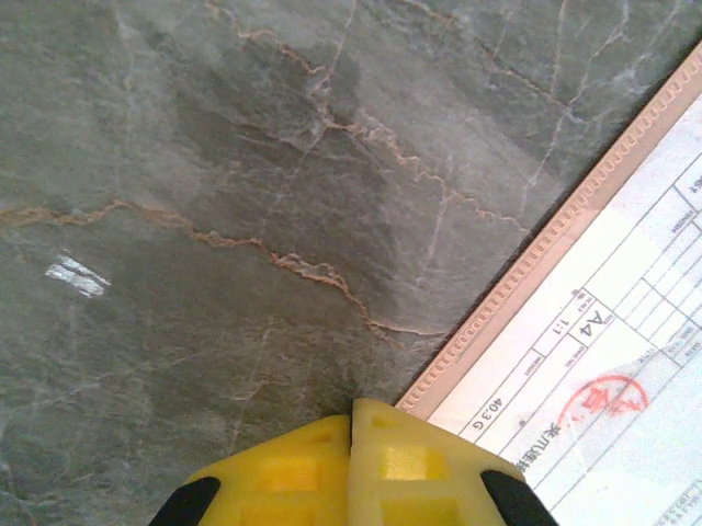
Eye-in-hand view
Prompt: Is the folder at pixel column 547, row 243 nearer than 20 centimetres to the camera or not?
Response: Yes

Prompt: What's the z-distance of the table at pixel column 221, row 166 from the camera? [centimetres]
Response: 7.3 centimetres

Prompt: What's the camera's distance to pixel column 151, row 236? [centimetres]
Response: 7.5 centimetres

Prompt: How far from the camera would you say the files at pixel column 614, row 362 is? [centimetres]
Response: 10.1 centimetres

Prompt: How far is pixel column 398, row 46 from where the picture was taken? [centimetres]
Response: 7.2 centimetres

